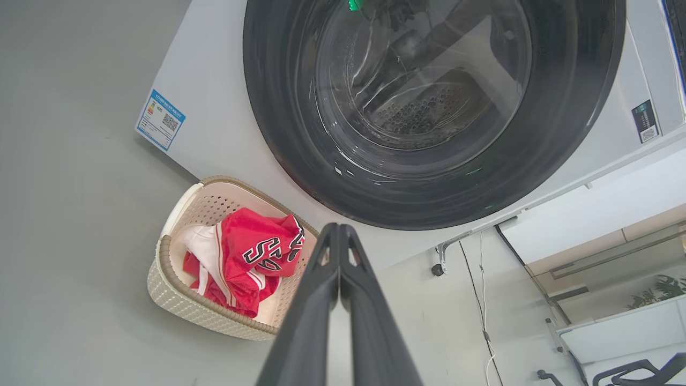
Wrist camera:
The camera is separated from point (331, 70) by 0.397 m.
The estimated distance from point (534, 227) to point (425, 185) is 3.628 m.
Of point (489, 347) and point (396, 96), the one in front from the camera's view is point (396, 96).
In camera coordinates, point (343, 54) has a depth of 0.391 m.
Point (534, 227) has a depth from the camera of 3.236 m.
The 3D distance between point (343, 54) and point (348, 69) comes to 0.024 m.
